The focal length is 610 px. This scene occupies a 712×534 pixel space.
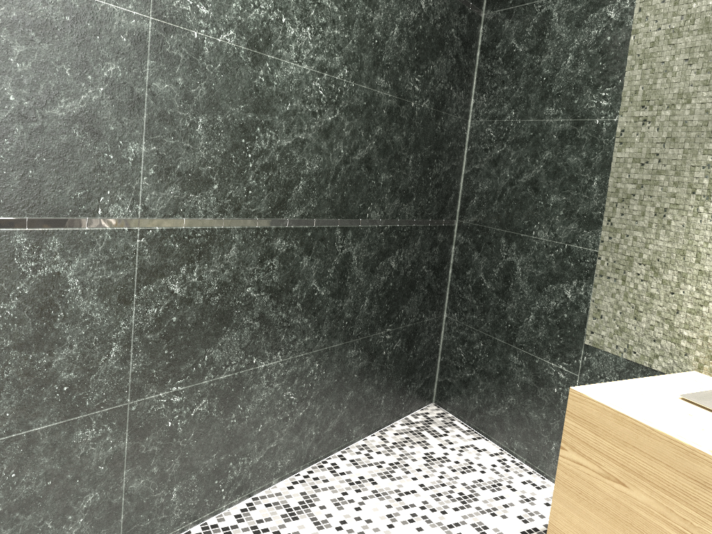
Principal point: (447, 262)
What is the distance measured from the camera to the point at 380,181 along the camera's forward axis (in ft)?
8.88

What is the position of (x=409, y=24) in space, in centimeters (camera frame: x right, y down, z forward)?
(-16, -105, 269)

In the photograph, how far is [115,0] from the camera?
1557 mm

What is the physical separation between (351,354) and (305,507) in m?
0.68

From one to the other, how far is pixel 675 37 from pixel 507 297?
4.55ft

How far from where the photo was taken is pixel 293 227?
2.27 meters

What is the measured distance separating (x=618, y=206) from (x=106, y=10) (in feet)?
6.15

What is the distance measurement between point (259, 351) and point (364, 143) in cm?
95

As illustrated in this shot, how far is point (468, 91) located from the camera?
3.27m

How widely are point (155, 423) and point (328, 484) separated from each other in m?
0.85

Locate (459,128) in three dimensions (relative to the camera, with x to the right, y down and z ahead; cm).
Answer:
(7, -71, 325)

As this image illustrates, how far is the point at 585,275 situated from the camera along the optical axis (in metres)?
2.62

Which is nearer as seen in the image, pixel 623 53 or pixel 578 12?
pixel 623 53

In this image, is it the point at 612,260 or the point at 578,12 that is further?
the point at 578,12

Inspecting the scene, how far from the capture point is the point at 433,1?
9.27ft

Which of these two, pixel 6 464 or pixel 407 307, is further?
pixel 407 307

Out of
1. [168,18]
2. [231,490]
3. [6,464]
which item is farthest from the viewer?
[231,490]

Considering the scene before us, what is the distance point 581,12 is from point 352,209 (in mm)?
1333

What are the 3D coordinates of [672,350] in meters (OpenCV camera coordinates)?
(0.84, 0.33, 2.26)

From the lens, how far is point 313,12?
2.17m

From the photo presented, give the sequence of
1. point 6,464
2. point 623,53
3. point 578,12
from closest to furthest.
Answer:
point 6,464 → point 623,53 → point 578,12

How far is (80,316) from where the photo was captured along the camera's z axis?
1619 millimetres

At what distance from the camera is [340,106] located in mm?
2383
